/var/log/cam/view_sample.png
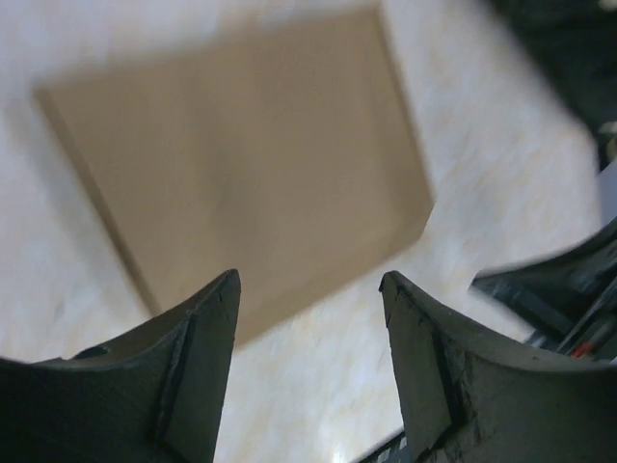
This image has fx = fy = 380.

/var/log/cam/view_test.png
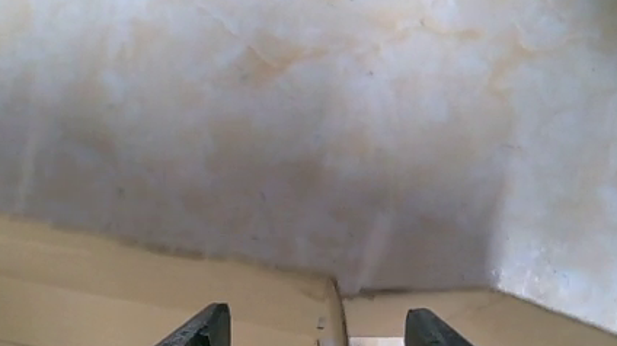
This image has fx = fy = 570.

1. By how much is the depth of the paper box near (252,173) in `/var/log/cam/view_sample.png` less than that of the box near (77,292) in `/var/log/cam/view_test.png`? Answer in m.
0.088 m
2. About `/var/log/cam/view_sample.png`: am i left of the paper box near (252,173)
Nope
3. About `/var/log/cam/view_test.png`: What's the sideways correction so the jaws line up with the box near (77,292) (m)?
0.176 m to the left
